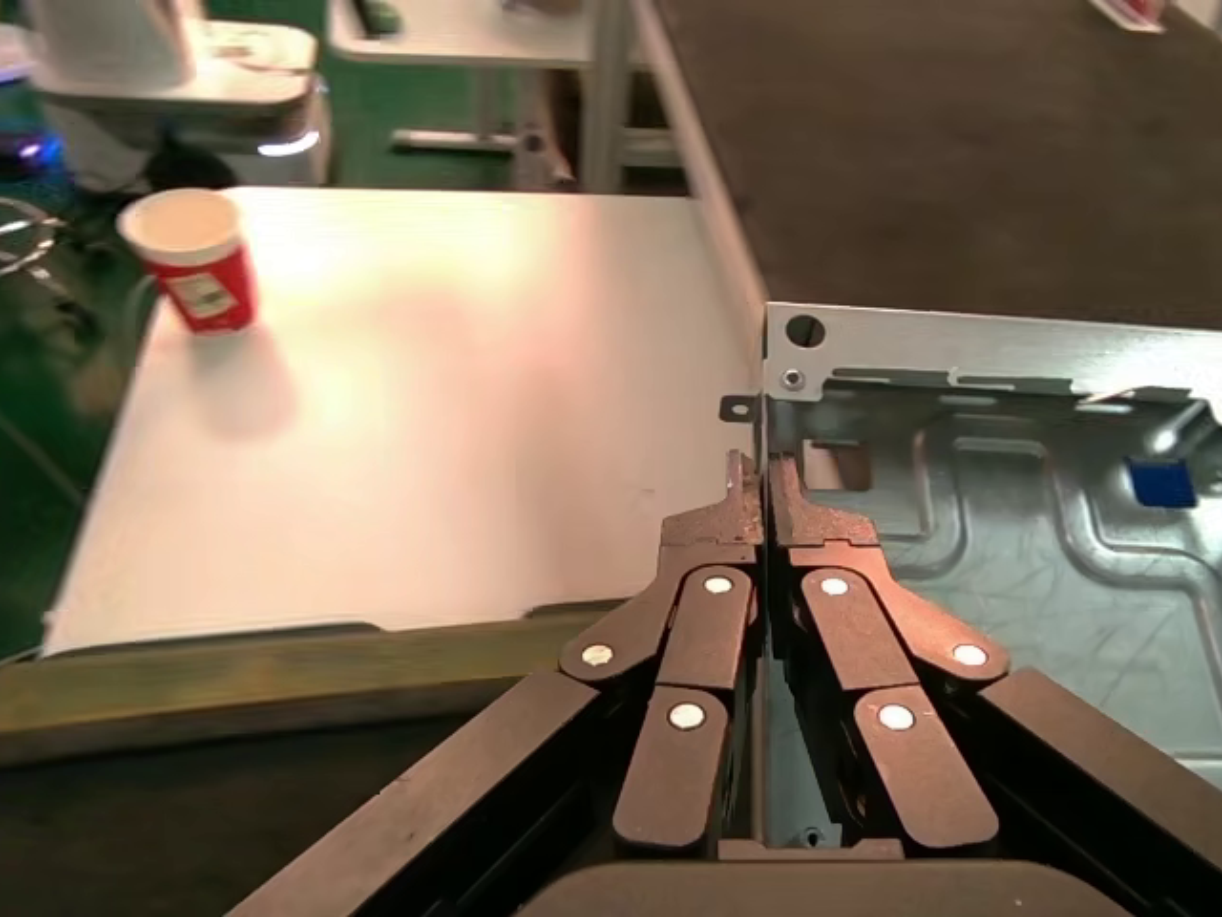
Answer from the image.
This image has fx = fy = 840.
Side to side, the width of the red paper cup at pixel [180, 224] is about 8.0 cm.
In camera coordinates, the red paper cup at pixel [180, 224] has a depth of 68.3 cm.
